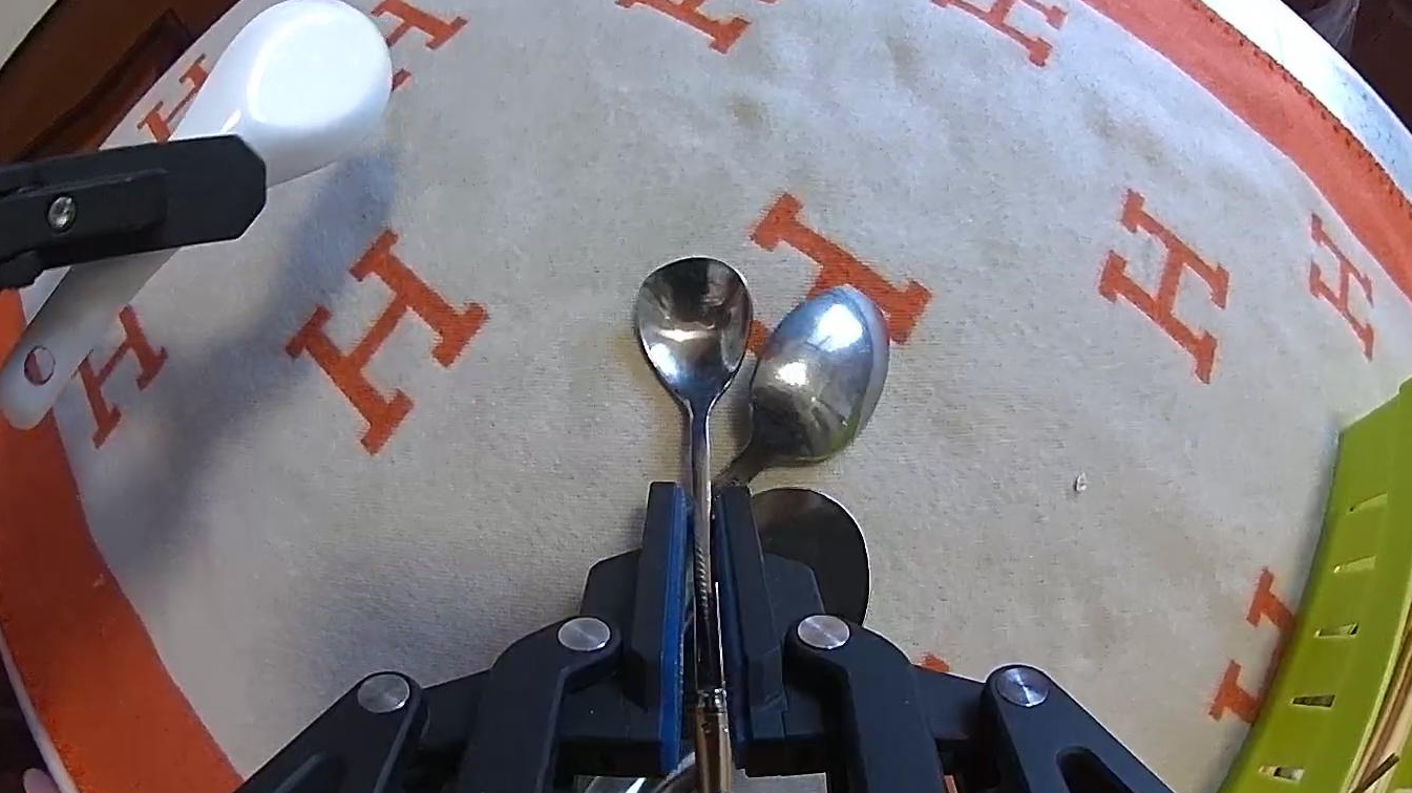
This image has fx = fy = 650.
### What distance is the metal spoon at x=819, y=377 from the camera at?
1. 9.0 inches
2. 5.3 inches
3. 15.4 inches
2

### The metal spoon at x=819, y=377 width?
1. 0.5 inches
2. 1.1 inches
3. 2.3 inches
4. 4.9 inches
2

